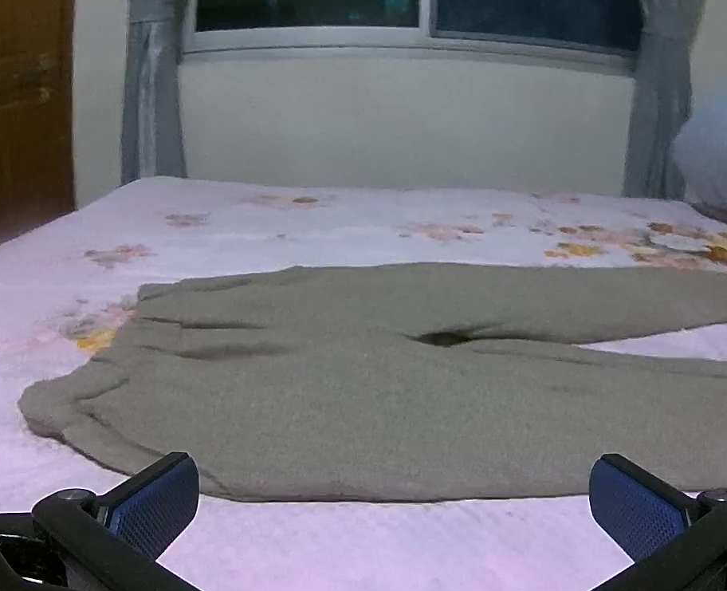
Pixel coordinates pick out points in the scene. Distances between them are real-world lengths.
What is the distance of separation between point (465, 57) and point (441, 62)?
0.289ft

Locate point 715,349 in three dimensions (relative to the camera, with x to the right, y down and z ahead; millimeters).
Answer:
(327, 49, 489)

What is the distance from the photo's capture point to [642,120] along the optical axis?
1.795 meters

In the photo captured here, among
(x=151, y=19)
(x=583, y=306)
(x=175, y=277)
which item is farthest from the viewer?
(x=151, y=19)

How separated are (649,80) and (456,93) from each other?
655 mm

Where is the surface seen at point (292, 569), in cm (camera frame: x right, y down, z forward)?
(-3.3, 12.1, 24.7)

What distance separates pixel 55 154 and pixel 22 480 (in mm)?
1907

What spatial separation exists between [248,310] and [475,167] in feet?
4.832

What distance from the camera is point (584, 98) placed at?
6.017 feet

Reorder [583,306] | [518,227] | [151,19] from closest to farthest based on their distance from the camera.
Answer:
[583,306] < [518,227] < [151,19]

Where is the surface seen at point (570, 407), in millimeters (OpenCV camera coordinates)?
(139, 75, 384)

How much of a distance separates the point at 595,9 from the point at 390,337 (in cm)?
183.7

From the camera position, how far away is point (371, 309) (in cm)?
55.2

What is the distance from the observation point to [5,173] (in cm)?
189.3

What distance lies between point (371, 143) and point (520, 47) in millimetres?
600

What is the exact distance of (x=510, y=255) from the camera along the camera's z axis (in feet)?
2.622

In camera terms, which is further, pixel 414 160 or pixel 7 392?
pixel 414 160

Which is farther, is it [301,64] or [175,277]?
[301,64]

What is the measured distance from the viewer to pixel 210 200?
49.04 inches

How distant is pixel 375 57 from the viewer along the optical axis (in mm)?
1821

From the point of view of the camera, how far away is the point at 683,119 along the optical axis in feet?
5.655

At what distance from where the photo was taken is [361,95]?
184.3cm

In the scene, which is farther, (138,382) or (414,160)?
(414,160)
